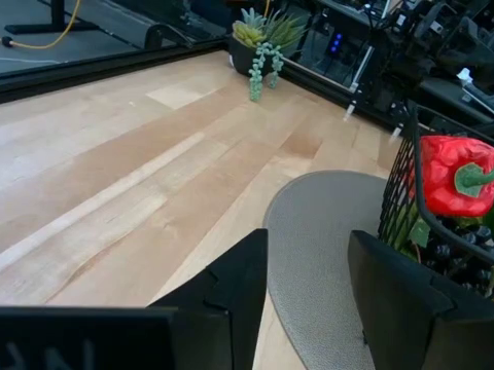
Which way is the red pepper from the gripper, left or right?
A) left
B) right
B) right
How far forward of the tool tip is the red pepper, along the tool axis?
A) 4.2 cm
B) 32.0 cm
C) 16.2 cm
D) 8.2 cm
C) 16.2 cm
